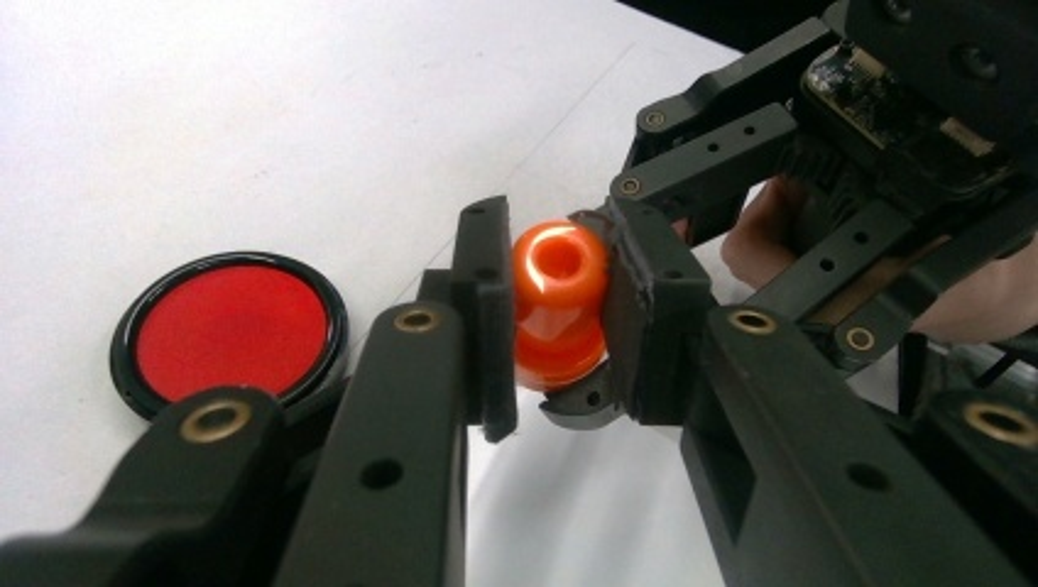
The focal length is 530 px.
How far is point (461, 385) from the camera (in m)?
0.069
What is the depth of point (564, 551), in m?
0.161
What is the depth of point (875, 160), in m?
0.123
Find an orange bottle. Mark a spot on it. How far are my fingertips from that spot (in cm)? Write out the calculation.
Where the fingertips would meet: pixel (542, 270), depth ≈ 10.8 cm
Orange bottle: pixel (559, 311), depth ≈ 9.9 cm
Ahead = object depth - fingertip depth = 9.9 - 10.8 = -0.9 cm
Right of the fingertips ≈ 0.3 cm
Down from the fingertips ≈ 0.8 cm
Total distance = √(ahead² + right² + down²) = √((-0.9)² + 0.3² + 0.8²) = 1.2 cm
